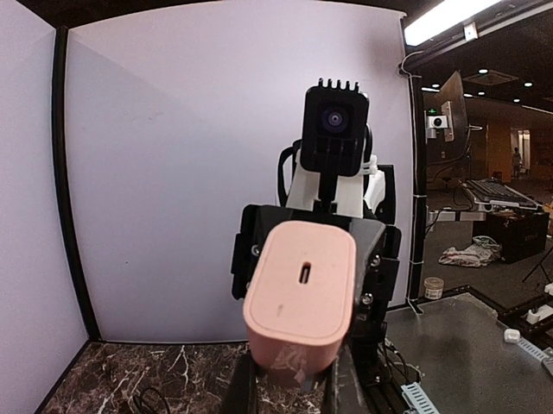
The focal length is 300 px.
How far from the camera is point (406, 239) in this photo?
2.684 feet

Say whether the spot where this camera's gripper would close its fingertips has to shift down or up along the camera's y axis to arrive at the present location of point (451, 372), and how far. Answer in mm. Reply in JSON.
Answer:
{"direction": "down", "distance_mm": 321}

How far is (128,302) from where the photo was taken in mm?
788

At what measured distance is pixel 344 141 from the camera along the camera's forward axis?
0.166 m

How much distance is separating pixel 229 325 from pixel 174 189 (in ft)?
1.381

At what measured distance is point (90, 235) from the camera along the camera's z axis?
74.8cm

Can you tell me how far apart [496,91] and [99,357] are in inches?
201.36

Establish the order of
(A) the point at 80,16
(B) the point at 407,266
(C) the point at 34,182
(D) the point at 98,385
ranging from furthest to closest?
(A) the point at 80,16
(B) the point at 407,266
(C) the point at 34,182
(D) the point at 98,385

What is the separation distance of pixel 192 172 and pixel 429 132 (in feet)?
2.197

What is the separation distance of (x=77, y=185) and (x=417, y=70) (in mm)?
999

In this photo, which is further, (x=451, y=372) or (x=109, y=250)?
(x=109, y=250)

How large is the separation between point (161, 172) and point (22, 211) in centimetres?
38.0

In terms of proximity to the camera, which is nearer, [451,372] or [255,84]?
[451,372]

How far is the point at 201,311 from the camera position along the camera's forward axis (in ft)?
2.646

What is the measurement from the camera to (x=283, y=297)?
0.081 metres

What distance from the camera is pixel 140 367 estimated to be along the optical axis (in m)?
0.622

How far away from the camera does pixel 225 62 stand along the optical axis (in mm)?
700

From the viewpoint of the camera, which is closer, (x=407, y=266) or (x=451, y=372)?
(x=451, y=372)

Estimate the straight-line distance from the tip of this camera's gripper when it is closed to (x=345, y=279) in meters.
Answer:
0.039

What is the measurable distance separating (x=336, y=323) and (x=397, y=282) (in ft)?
2.891

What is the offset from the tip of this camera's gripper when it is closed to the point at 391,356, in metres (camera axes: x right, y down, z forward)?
(0.292, 0.303, 0.518)

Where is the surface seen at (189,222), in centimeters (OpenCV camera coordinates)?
(-21.0, 3.9, 76.3)

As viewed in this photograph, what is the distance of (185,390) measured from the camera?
1.821ft

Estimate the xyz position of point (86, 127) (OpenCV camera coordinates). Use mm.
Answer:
(-508, -226, 697)

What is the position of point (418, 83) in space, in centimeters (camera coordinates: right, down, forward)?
(42.9, -36.0, 72.7)

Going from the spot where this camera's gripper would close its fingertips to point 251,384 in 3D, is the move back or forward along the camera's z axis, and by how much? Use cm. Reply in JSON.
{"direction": "back", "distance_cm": 2.3}

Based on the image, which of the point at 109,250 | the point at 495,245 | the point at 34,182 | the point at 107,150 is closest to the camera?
the point at 34,182
